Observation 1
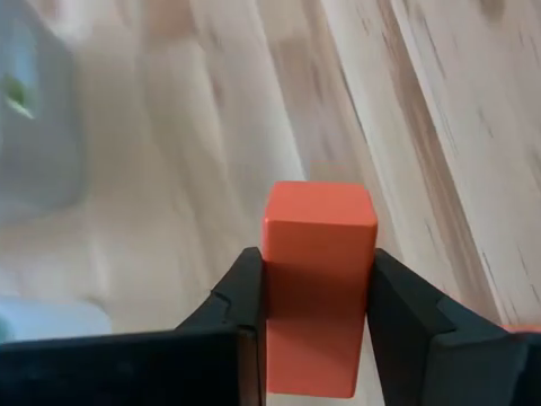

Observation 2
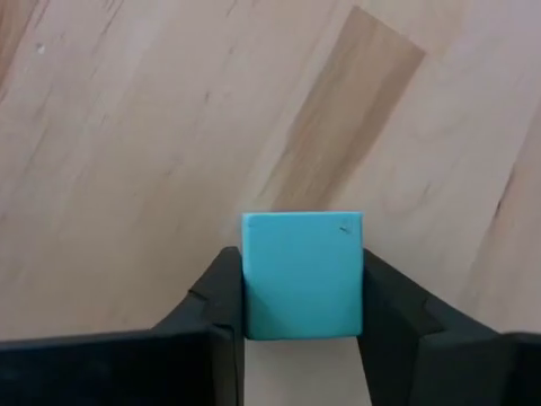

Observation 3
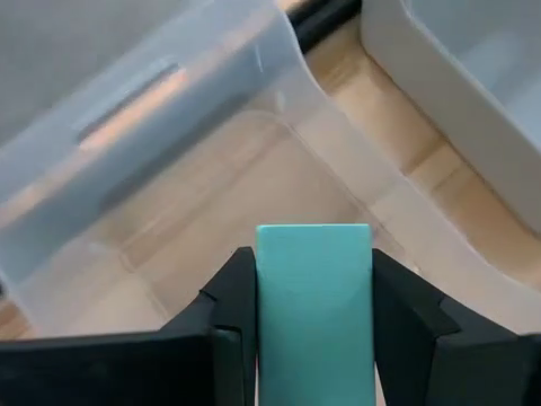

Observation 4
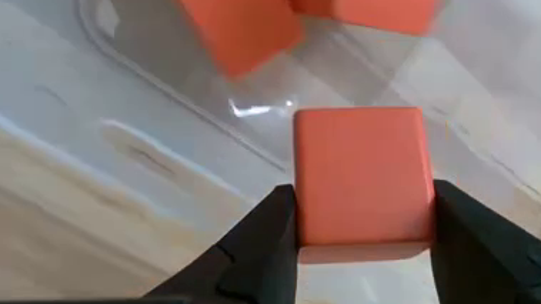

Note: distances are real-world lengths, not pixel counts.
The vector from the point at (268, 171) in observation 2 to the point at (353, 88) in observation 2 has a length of 4.1 cm.
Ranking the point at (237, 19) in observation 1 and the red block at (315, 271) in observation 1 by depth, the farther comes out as the point at (237, 19) in observation 1.
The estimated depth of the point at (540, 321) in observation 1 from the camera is 19.0 cm.
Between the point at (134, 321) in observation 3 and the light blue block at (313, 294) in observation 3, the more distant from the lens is the point at (134, 321) in observation 3.
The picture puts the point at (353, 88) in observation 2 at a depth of 12.4 cm.
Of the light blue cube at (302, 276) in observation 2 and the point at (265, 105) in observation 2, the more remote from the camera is the point at (265, 105) in observation 2.
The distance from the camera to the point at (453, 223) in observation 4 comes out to 8.2 cm.
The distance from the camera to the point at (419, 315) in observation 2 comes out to 6.7 cm.
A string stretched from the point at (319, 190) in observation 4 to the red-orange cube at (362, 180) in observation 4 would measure 0.9 cm.
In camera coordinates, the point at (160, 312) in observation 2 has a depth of 11.1 cm.
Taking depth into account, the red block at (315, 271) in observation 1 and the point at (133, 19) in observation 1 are 24.1 cm apart.
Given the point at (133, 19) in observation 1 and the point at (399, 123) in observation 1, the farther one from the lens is the point at (133, 19) in observation 1.
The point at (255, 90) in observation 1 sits 23.1 cm from the camera.
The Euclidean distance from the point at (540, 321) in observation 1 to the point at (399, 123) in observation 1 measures 13.7 cm.
